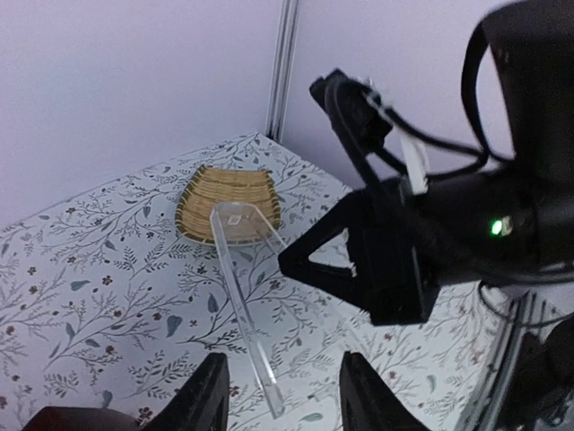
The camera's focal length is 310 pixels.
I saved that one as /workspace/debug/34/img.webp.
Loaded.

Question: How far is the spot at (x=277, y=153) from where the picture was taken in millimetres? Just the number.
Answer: 708

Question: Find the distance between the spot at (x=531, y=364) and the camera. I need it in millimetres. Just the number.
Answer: 331

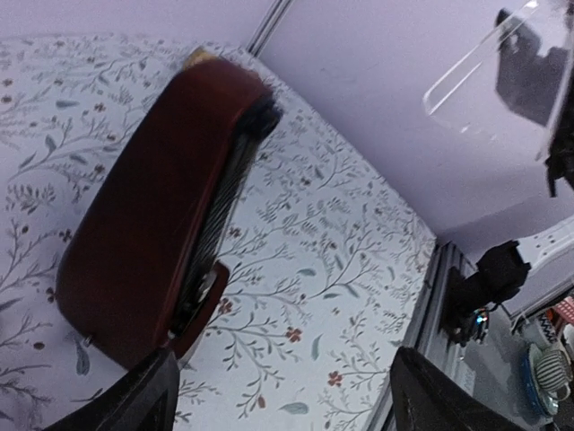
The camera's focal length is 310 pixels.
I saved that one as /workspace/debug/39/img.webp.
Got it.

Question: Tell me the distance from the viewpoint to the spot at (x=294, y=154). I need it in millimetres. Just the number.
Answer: 505

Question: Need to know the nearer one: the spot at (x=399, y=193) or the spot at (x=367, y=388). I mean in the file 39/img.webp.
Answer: spot at (x=367, y=388)

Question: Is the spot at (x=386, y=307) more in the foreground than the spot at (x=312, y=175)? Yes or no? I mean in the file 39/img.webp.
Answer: Yes.

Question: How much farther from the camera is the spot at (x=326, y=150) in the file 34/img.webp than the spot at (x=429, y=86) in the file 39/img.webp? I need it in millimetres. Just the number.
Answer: 139

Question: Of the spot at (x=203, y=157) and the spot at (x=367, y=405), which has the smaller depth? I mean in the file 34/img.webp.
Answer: spot at (x=367, y=405)

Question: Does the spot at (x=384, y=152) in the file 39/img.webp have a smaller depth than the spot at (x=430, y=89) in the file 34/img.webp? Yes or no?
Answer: No.

